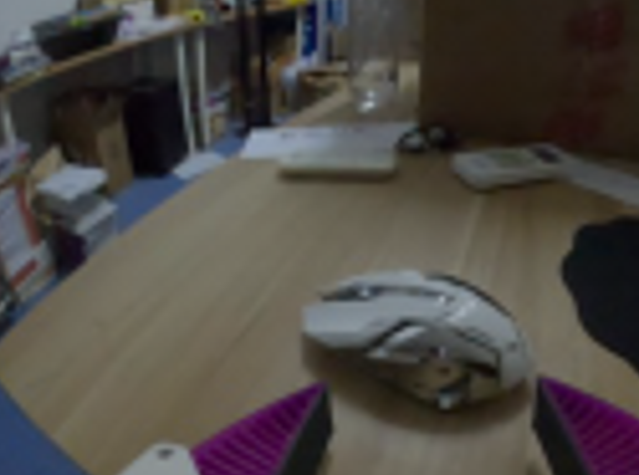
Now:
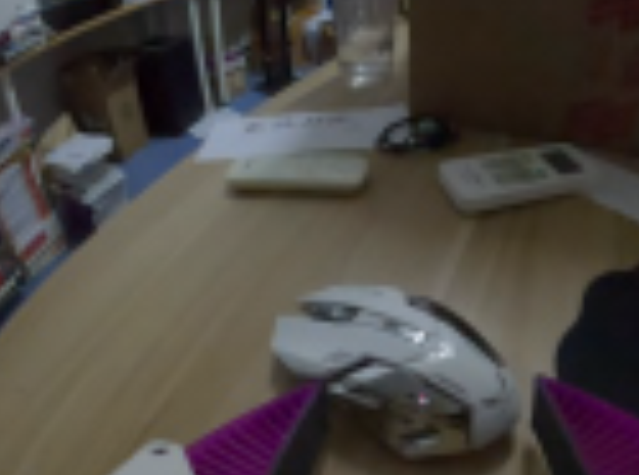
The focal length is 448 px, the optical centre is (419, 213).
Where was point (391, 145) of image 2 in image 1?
[409, 147]
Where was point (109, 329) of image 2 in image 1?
[192, 269]
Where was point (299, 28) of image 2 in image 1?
[277, 75]
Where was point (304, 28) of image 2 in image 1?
[282, 75]
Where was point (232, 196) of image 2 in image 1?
[284, 181]
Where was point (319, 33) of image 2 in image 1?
[297, 80]
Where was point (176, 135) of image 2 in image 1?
[161, 175]
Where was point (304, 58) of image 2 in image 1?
[281, 105]
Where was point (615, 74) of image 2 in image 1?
[584, 89]
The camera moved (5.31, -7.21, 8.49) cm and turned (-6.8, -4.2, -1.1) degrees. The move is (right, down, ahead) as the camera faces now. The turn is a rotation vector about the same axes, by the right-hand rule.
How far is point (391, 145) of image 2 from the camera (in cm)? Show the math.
Match in image 1: (409, 147)
Lens distortion: small
Without the rotation = (409, 147) rotated by (6.8, 4.2, 1.1) degrees = (444, 91)
Disparity in y = 91 - 145 = -54 px
Pixels from centre = 91 - 213 = -122 px
Depth = (focal length · move down - pixels from centre · move ahead) / disparity = (448 · (-7.21) - (-122) · 8.49) / (-54) = (-3230.08 - (-1035.78)) / (-54) = -2194.3 / (-54) = 40.6 cm
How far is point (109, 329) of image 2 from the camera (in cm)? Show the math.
Match in image 1: (192, 269)
Lens distortion: too large to triangulate
Depth ≈ 22.8 cm
